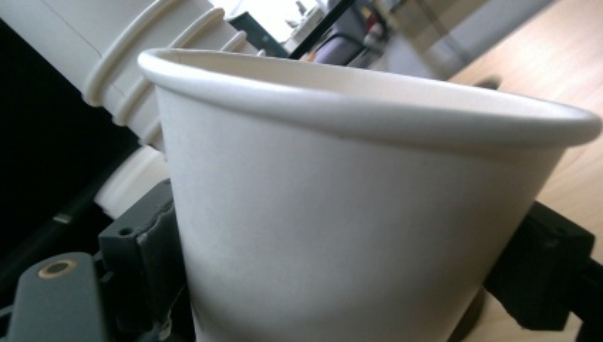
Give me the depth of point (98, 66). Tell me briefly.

Roughly 5.4 inches.

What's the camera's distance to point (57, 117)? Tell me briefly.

Maybe 45.7 inches.

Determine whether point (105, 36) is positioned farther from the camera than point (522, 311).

Yes

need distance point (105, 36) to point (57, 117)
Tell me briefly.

Roughly 52.3 inches in a straight line.

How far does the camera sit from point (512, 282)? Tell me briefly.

Maybe 2.7 inches.

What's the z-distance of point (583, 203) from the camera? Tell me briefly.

Estimated at 8.3 inches.

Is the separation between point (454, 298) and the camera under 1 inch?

No

